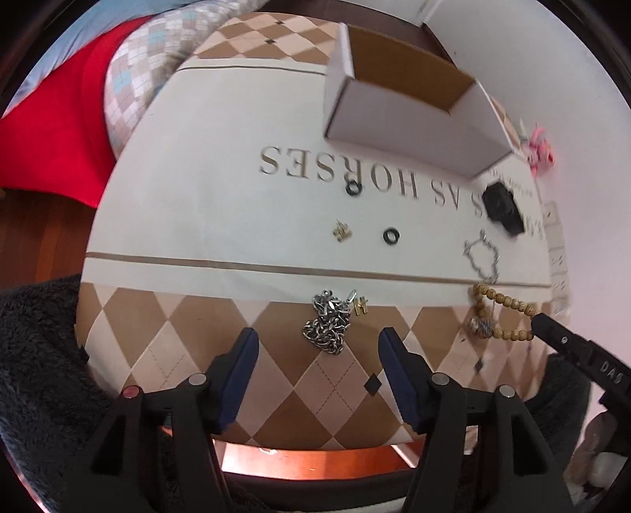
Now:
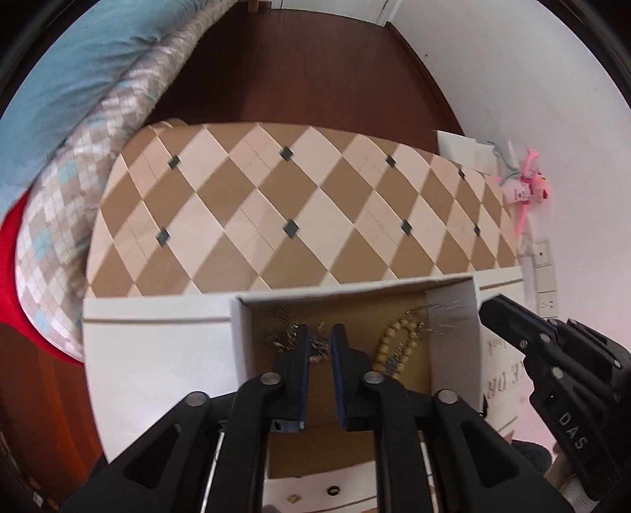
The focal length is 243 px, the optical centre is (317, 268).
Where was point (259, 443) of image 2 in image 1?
on the gripper
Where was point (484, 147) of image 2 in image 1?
hidden
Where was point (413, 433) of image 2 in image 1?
on the gripper
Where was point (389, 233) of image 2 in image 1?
hidden
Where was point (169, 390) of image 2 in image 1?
[245, 98]
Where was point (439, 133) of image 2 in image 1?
hidden
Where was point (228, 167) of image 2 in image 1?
[318, 30]
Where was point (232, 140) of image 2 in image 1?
[320, 23]
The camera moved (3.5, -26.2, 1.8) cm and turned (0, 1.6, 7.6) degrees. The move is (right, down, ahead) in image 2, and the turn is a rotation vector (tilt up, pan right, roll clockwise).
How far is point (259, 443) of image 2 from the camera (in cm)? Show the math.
Same point in image 1: it moves with the camera, so can't triangulate
Depth by eye ≈ 5.2 cm
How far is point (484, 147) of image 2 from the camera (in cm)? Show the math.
Same point in image 1: hidden, so can't triangulate
Depth by eye ≈ 65.5 cm
